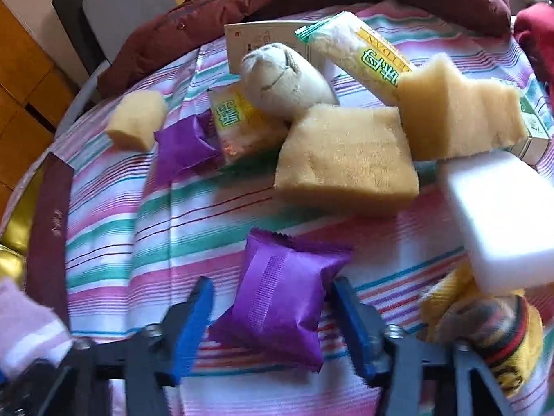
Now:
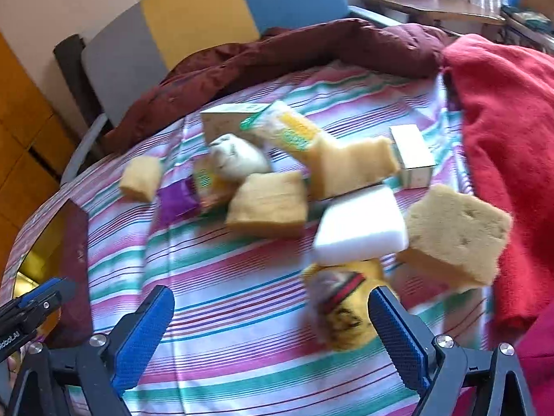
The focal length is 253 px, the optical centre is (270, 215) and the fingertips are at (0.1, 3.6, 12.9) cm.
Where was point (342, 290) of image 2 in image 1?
[515, 337]
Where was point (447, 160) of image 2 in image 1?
[552, 136]
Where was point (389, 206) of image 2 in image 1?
[549, 192]
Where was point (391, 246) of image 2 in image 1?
out of view
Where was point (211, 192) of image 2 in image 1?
[241, 133]
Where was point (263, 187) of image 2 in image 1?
[341, 127]
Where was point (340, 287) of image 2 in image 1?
[510, 330]
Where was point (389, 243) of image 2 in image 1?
out of view
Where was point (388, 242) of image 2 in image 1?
out of view
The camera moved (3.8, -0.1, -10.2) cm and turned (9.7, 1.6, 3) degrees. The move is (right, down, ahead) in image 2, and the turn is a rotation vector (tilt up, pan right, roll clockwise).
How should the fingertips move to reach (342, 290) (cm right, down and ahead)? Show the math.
In image 1: (515, 337)
Lens distortion: too large to triangulate
Depth ≈ 14.4 cm
Right of the camera ≈ 4.4 cm
Down from the camera ≈ 4.6 cm
From the fingertips = (right, down, depth) - fingertips = (4.4, 4.6, 14.4) - (0.1, 3.6, 12.9) = (4.3, 1.0, 1.5) cm
Would the fingertips close on that exact spot? maybe
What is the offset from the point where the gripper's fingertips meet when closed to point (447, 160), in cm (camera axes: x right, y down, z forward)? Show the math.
In image 1: (552, 136)
Lens distortion: too large to triangulate
Depth ≈ 21.7 cm
Right of the camera ≈ 19.0 cm
Down from the camera ≈ -5.9 cm
From the fingertips = (right, down, depth) - fingertips = (19.0, -5.9, 21.7) - (0.1, 3.6, 12.9) = (18.9, -9.5, 8.8) cm
Would the fingertips close on that exact spot? no
